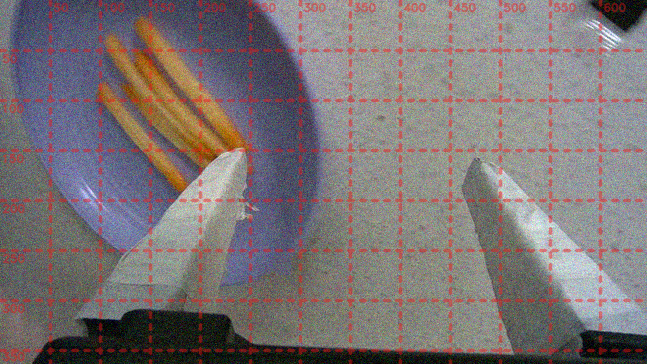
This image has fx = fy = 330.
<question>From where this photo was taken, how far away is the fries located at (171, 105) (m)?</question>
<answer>0.190 m</answer>
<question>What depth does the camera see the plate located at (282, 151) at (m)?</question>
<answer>0.190 m</answer>
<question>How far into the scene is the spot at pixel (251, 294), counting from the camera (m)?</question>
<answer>0.253 m</answer>
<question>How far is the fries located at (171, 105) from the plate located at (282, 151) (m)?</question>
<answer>0.071 m</answer>
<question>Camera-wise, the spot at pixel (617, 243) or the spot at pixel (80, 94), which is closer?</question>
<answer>the spot at pixel (617, 243)</answer>
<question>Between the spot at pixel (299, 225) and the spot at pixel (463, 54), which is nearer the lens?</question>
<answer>the spot at pixel (463, 54)</answer>
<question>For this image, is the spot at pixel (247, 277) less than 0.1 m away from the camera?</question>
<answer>no</answer>
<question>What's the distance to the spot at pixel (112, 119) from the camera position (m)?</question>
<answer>0.212 m</answer>
